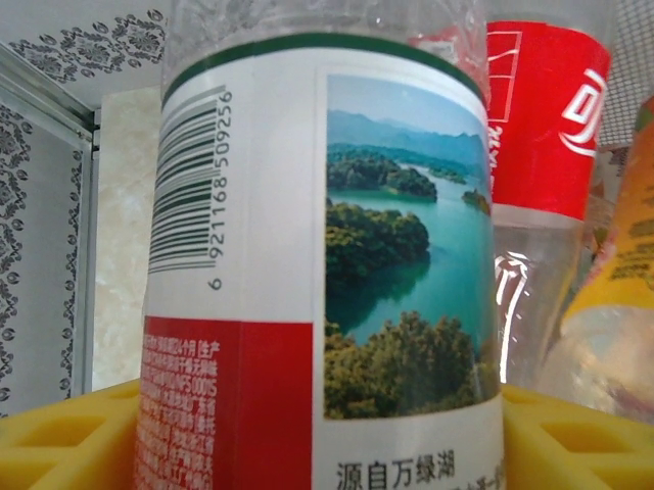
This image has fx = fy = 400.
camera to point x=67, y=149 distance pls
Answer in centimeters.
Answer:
51.9
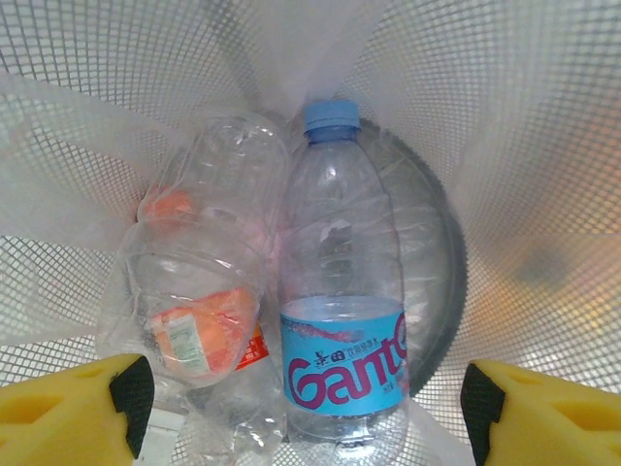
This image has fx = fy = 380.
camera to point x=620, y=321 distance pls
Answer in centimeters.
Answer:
10.4
